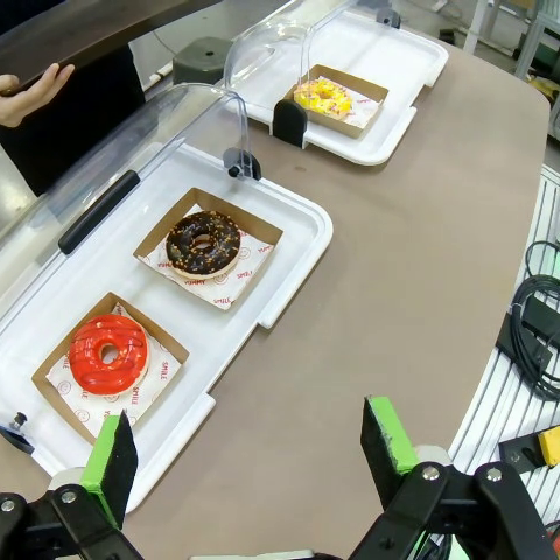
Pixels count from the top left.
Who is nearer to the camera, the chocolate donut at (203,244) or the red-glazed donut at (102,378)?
The red-glazed donut
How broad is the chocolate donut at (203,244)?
0.090 m
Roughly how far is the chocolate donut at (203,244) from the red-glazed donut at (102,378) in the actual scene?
0.202 m
